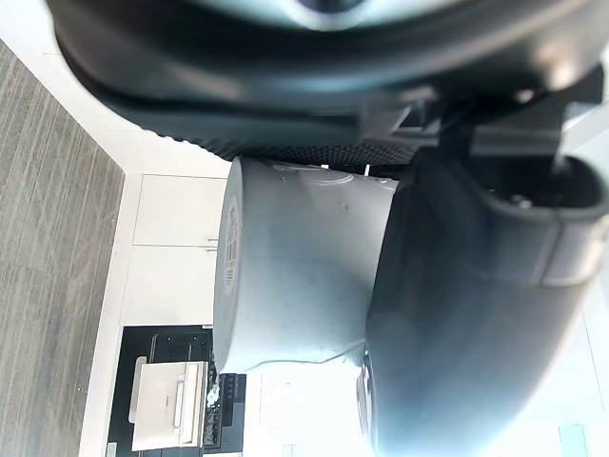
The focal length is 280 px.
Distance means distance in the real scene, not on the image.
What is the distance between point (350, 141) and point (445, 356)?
0.04m

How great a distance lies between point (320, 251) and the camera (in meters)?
0.07

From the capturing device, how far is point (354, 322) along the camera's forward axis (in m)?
0.07

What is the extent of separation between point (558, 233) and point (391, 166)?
4.5 centimetres

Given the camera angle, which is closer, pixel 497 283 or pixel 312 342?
pixel 497 283

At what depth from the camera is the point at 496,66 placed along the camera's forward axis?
4.1cm

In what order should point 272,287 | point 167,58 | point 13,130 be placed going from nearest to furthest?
1. point 167,58
2. point 272,287
3. point 13,130

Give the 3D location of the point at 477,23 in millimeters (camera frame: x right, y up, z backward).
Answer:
(21, 29, -37)

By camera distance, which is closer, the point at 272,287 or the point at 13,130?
the point at 272,287

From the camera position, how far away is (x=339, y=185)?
77 millimetres

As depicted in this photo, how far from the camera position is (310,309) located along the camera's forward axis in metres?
0.07

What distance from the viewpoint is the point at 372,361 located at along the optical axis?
64 millimetres

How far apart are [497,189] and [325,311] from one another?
0.04 m

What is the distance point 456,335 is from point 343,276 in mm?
29

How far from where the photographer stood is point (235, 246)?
0.236 ft

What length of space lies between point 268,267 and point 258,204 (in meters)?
0.02

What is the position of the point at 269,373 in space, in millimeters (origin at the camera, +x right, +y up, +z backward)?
(-12, -33, -73)

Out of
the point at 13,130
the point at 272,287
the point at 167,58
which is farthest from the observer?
the point at 13,130

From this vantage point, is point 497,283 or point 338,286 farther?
point 338,286

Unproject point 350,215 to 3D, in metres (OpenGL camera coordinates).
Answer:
(0.009, 0.007, -0.074)

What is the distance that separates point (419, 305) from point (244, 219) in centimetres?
4.4

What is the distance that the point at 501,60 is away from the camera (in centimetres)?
4.0

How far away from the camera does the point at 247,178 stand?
72 mm
